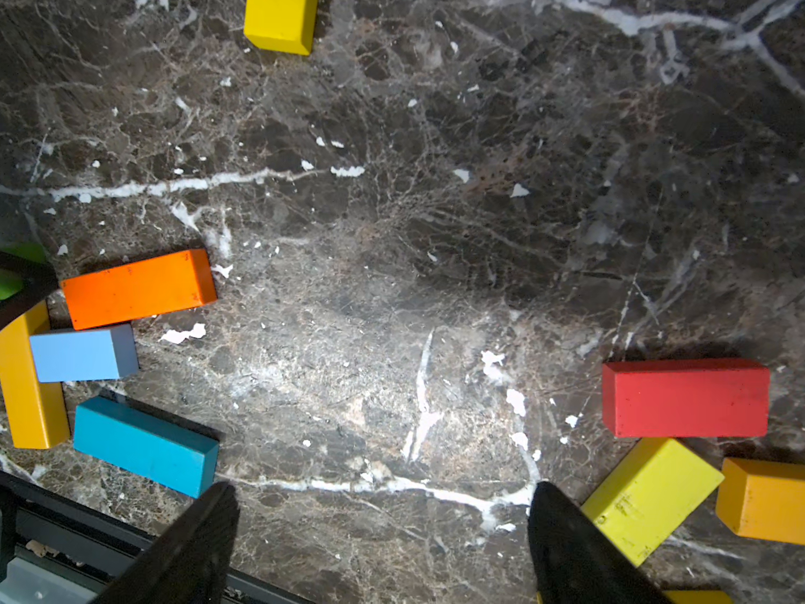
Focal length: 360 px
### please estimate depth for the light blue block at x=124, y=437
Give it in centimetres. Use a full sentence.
Along the camera's viewing axis, the light blue block at x=124, y=437 is 22.1 cm out.

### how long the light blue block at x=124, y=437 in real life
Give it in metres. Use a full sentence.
Lengthwise, the light blue block at x=124, y=437 comes in at around 0.094 m.

